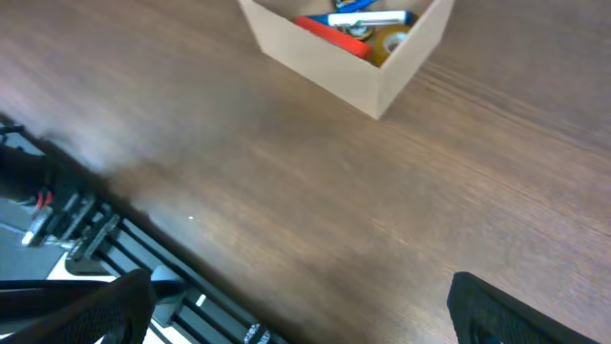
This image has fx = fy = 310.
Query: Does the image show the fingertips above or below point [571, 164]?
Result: The fingertips appear below point [571, 164] in the image.
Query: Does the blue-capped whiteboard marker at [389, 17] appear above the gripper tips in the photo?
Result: Yes.
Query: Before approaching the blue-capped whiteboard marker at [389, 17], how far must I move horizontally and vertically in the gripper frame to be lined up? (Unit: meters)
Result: Move 0.102 meters right and 0.085 meters up.
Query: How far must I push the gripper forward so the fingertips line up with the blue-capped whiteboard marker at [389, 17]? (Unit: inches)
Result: 13.6 inches from the fingertips.
